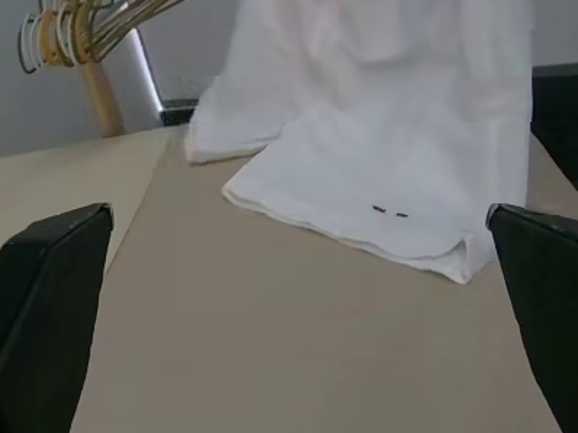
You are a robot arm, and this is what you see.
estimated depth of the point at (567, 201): 17.5 inches
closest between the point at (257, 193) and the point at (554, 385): the point at (554, 385)
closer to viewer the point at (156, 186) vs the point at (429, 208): the point at (429, 208)
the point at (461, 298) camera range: 14.7 inches
